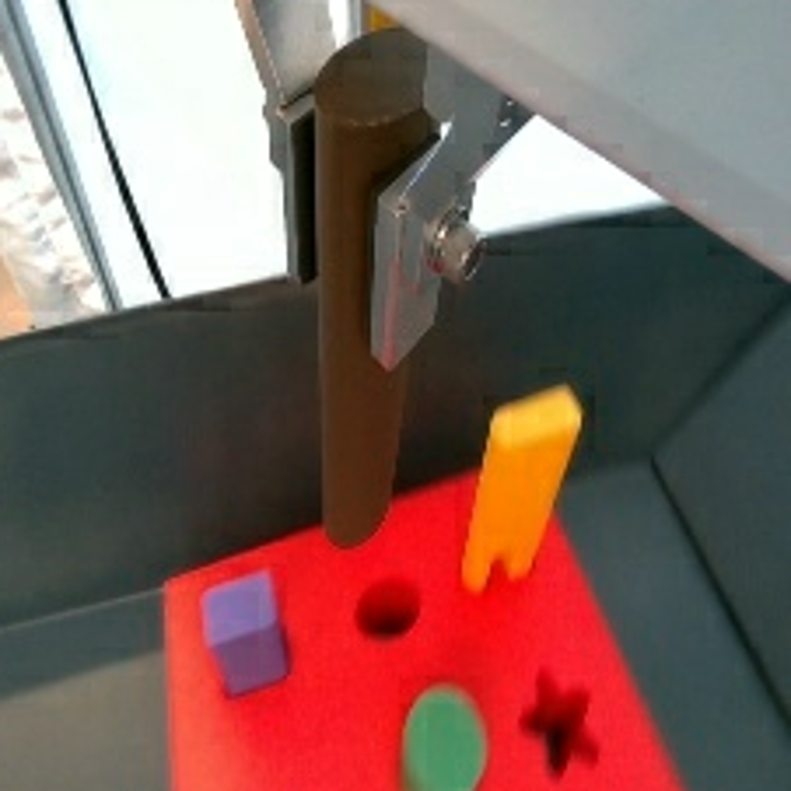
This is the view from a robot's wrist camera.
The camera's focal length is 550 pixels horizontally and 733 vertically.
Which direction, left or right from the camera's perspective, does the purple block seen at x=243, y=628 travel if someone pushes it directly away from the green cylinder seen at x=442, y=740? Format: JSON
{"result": "left"}
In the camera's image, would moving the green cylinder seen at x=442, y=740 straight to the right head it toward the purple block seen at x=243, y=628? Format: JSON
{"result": "no"}
